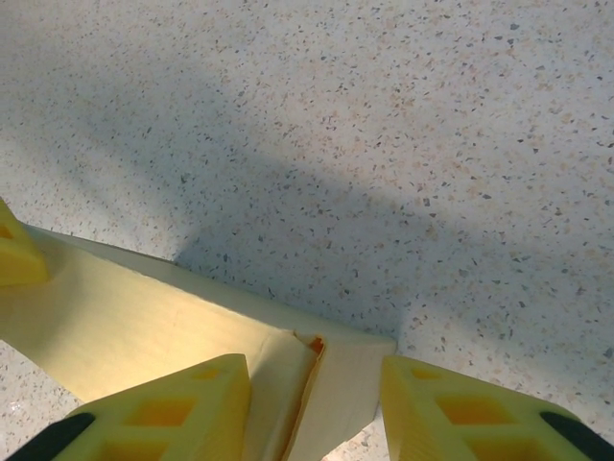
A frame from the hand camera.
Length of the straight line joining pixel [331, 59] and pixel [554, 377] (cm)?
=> 21cm
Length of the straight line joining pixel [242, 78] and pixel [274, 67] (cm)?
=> 3cm
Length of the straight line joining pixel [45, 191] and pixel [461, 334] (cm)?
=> 35cm
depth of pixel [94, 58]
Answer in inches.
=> 14in
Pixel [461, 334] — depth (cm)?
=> 17cm
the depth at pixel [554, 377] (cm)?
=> 15cm
